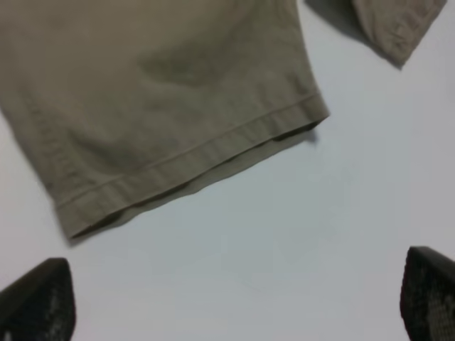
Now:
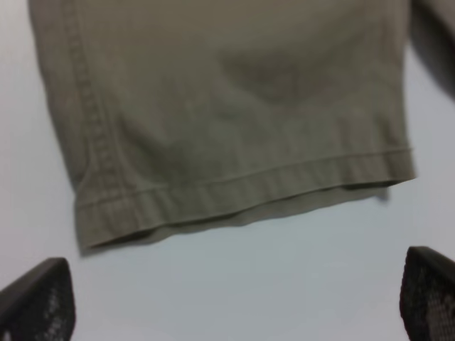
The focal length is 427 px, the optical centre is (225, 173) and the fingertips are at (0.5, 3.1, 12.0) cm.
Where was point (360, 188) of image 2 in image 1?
[289, 136]
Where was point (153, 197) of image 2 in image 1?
[113, 186]
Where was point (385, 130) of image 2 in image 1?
[296, 83]
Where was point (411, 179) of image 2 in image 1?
[327, 117]
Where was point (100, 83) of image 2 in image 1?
[48, 109]
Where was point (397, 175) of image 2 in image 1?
[314, 117]
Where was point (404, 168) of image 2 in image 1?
[318, 110]
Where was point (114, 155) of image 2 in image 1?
[73, 162]
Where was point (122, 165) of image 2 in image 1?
[82, 168]
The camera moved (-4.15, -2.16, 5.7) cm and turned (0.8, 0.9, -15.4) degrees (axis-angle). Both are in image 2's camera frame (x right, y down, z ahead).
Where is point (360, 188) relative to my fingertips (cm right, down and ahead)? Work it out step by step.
Match in image 1: (289, 136)
Lens distortion: small
Without the rotation = (289, 136) rotated by (-0.8, -0.9, 15.4) degrees = (289, 159)
Disparity in x = 289 − 360 = -71 px
Pixels from centre = 289 − 225 = 64 px
Depth = (focal length × move right − pixels from centre × move ahead) / disparity = (427 × (-4.15) − 64 × 5.7) / (-71) = (-1772.05 − 364.8) / (-71) = -2136.85 / (-71) = 30.1 cm
Right of the camera = (x − centre x) × depth / focal length = (360 − 225) × 30.1 / 427 = 9.5 cm
Down from the camera = (y − centre y) × depth / focal length = (188 − 173) × 30.1 / 427 = 1.1 cm
From the fingertips = (right, down, depth) − fingertips = (9.5, 1.1, 30.1) − (0.5, 3.1, 12.0) = (9.0, -2.0, 18.1) cm
Would the fingertips close on that exact spot? no
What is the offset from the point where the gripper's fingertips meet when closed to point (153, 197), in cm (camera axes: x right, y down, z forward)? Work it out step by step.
Match in image 1: (113, 186)
Lens distortion: small
Without the rotation = (113, 186) rotated by (-0.8, -0.9, 15.4) degrees = (106, 161)
Disparity in x = 106 − 153 = -47 px
Pixels from centre = 106 − 225 = -119 px
Depth = (focal length × move right − pixels from centre × move ahead) / disparity = (427 × (-4.15) − (-119) × 5.7) / (-47) = (-1772.05 − (-678.3)) / (-47) = -1093.75 / (-47) = 23.3 cm
Right of the camera = (x − centre x) × depth / focal length = (153 − 225) × 23.3 / 427 = -3.9 cm
Down from the camera = (y − centre y) × depth / focal length = (197 − 173) × 23.3 / 427 = 1.3 cm
From the fingertips = (right, down, depth) − fingertips = (-3.9, 1.3, 23.3) − (0.5, 3.1, 12.0) = (-4.4, -1.8, 11.3) cm
Would the fingertips close on that exact spot? no
